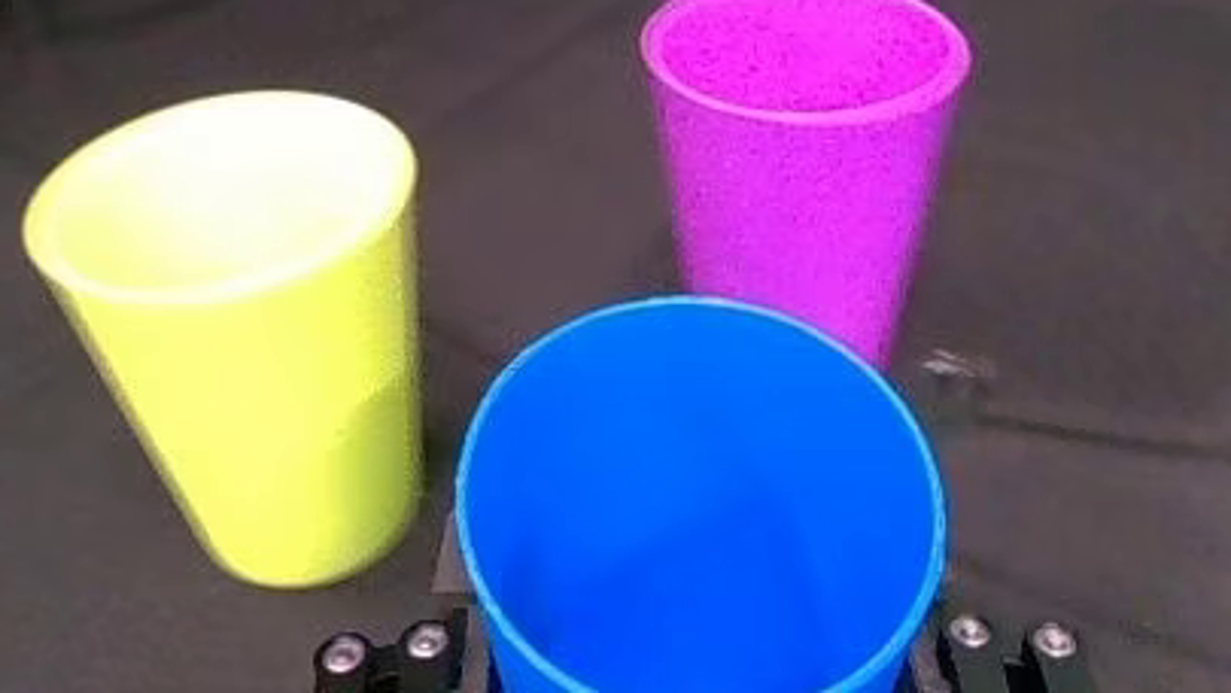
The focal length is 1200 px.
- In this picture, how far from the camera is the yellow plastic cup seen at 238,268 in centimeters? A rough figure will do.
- Depth: 24cm.
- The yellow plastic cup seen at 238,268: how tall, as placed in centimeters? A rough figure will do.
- Its top is 8cm up.
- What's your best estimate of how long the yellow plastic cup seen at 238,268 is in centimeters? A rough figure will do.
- I'd guess 9cm.
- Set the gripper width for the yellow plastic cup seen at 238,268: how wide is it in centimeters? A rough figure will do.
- My estimate is 6cm.
